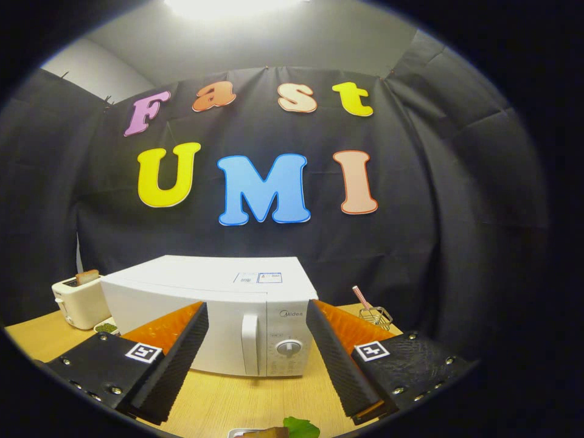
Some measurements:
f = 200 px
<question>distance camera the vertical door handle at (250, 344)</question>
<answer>0.225 metres</answer>
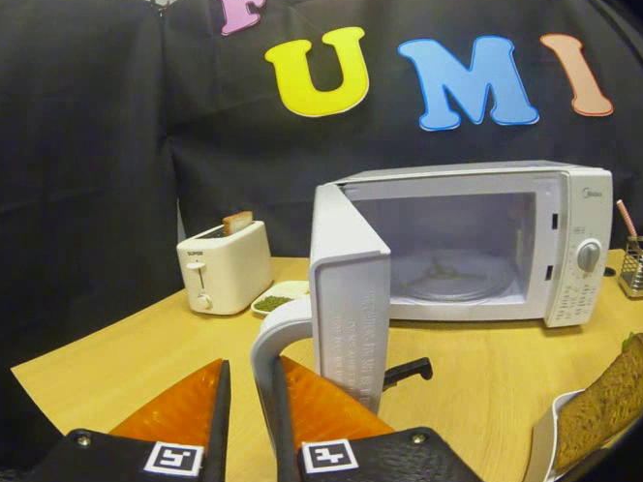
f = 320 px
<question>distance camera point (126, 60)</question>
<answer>0.798 metres</answer>
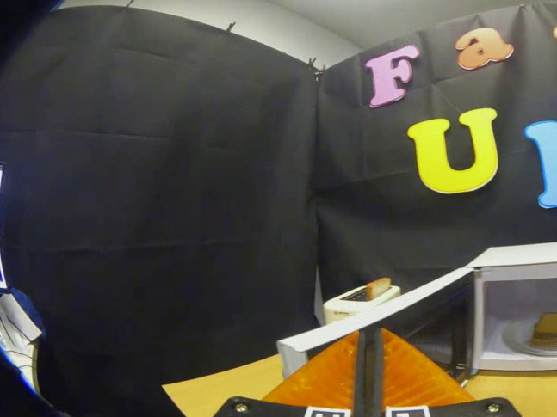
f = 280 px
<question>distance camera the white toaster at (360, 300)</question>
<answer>0.539 metres</answer>
